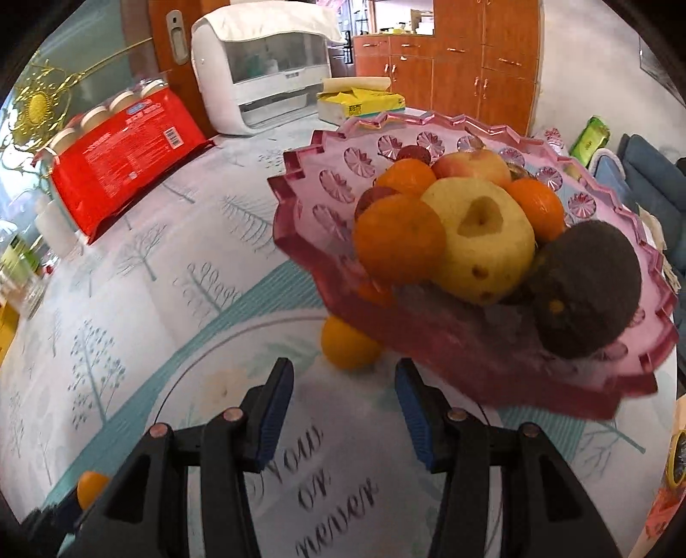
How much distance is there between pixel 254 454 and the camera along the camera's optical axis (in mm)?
63

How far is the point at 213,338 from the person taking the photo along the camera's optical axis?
0.149m

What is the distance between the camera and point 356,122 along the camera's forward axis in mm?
188

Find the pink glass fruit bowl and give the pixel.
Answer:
[309, 184]

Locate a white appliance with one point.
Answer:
(261, 72)

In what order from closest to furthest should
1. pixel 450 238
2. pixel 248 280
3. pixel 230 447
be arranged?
pixel 230 447
pixel 450 238
pixel 248 280

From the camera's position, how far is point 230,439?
6.4cm

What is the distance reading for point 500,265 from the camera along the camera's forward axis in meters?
0.104

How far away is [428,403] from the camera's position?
0.267 ft

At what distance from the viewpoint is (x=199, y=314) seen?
162mm

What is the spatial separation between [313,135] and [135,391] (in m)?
0.218

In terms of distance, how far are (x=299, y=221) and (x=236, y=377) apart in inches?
3.61

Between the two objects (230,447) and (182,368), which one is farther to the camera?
(182,368)

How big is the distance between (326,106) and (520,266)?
443mm

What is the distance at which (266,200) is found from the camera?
0.795ft

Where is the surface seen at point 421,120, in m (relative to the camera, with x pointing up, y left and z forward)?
(0.170, -0.075, 0.205)

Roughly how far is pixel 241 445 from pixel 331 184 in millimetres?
150

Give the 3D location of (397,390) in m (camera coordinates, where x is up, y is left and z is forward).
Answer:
(-0.043, -0.024, 0.110)

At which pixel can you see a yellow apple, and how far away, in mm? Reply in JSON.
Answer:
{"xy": [482, 240], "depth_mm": 108}

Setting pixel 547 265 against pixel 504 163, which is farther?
pixel 504 163

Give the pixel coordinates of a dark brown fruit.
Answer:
(585,292)

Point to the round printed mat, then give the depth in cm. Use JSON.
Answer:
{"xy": [223, 386], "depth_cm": 12.9}
